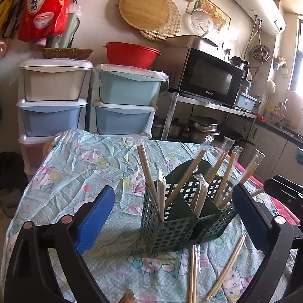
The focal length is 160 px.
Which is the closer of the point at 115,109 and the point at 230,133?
the point at 115,109

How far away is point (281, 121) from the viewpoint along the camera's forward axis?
54.79 inches

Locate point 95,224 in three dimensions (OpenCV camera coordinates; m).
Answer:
(-0.035, 0.044, 0.082)

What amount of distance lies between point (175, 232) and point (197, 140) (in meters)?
0.961

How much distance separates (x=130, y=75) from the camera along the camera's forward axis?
1.994 feet

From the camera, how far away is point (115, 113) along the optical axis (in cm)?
69.7

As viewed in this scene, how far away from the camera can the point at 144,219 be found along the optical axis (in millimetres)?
261

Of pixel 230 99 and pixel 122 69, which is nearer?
pixel 122 69

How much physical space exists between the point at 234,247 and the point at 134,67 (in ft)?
2.404

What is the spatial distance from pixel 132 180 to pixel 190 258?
25.7 cm

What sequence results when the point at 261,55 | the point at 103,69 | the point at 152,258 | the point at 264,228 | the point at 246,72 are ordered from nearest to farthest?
1. the point at 264,228
2. the point at 152,258
3. the point at 103,69
4. the point at 246,72
5. the point at 261,55

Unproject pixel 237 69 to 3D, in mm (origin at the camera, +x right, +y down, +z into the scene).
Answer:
(513, -510, 751)

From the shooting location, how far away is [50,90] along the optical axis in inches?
20.25

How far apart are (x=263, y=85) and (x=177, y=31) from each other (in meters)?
1.295

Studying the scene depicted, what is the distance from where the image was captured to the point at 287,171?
111.2 cm

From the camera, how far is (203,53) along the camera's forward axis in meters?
0.697

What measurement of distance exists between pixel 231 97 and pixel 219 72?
7.25 inches

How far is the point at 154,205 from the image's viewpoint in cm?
20.9

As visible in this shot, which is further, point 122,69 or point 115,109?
point 115,109

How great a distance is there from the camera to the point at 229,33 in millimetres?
1126

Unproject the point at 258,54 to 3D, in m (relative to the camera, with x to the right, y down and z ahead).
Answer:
(1.258, -1.178, 1.272)

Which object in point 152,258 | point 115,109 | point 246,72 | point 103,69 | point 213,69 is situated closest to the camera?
point 152,258

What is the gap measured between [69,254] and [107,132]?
28.93 inches
